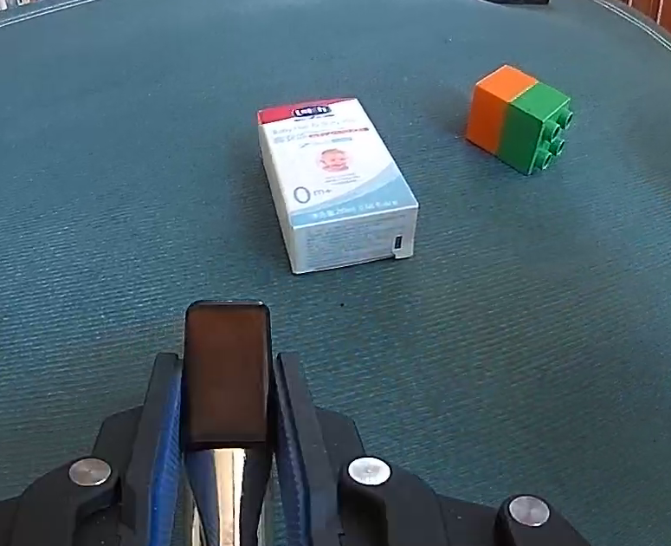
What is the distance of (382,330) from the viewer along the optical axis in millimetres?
179

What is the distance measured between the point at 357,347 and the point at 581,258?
10.2 centimetres

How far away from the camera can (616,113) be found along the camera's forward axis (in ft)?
0.913

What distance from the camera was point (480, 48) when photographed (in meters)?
0.322

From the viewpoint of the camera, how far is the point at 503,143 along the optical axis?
236mm

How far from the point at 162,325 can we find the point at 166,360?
0.067 meters

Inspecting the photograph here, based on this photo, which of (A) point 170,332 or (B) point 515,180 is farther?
(B) point 515,180

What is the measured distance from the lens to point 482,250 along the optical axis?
204mm

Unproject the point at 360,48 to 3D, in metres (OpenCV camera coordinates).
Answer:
(0.020, -0.140, 0.316)

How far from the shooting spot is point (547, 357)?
0.172m

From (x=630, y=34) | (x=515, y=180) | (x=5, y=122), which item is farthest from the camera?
(x=630, y=34)

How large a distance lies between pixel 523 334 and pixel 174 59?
0.264m

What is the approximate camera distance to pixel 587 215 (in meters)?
0.219

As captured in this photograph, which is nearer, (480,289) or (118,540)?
(118,540)

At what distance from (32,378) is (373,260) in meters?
0.129

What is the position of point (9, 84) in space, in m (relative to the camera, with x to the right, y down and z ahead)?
(-0.219, -0.129, 0.298)

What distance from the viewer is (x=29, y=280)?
0.608ft

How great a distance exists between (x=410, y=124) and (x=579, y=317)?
0.129 metres

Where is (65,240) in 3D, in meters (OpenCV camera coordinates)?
(-0.111, -0.013, 0.201)

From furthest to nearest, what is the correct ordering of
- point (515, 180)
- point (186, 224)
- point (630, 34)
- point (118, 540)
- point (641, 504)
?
point (630, 34), point (515, 180), point (186, 224), point (641, 504), point (118, 540)

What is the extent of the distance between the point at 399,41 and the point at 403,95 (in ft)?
0.240

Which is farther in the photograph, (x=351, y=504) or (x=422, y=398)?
(x=422, y=398)

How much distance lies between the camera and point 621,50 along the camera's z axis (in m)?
0.342
